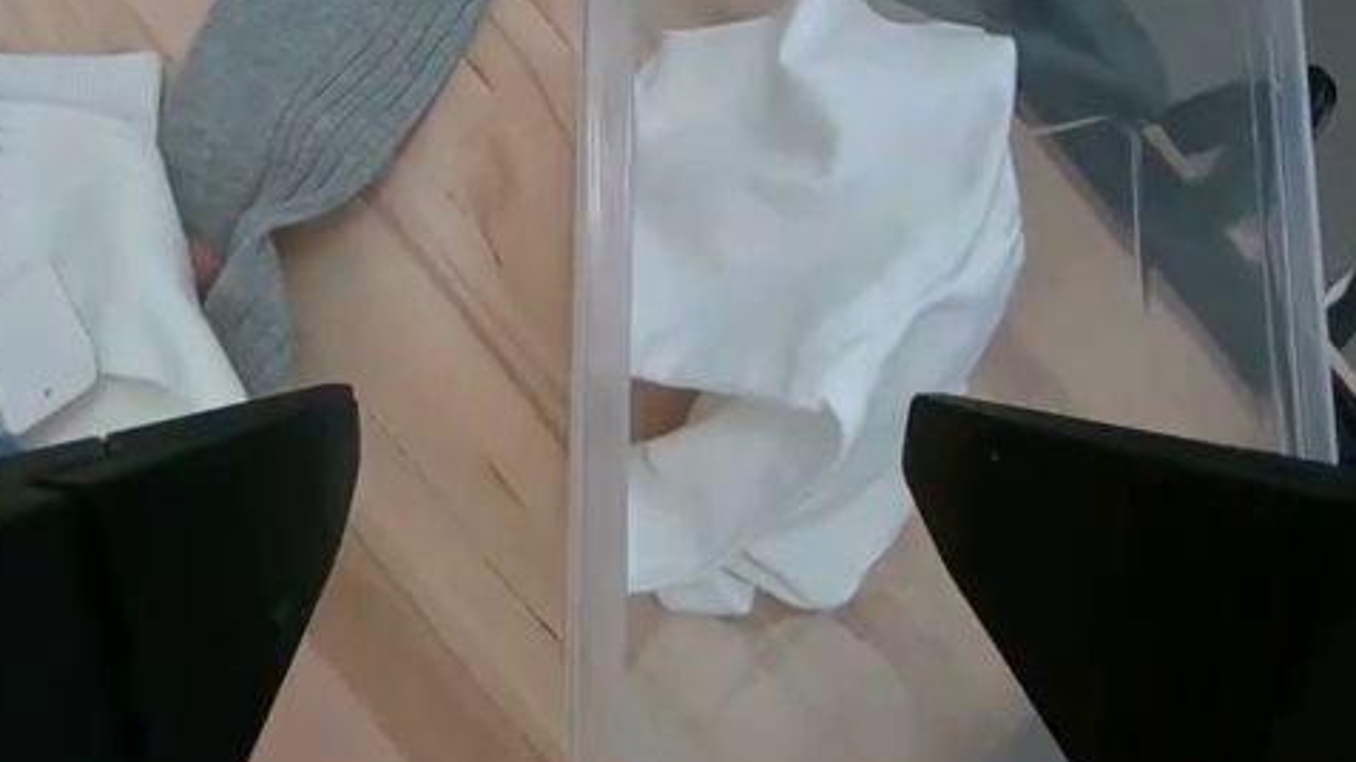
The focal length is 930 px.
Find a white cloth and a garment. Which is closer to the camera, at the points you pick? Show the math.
White cloth: pixel (822, 177), depth: about 27.9 cm
Garment: pixel (342, 21), depth: about 34.4 cm
Depths: 27.9 < 34.4
Closer to the camera: white cloth
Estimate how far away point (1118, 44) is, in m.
0.366
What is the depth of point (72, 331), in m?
0.302
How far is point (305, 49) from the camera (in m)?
0.341
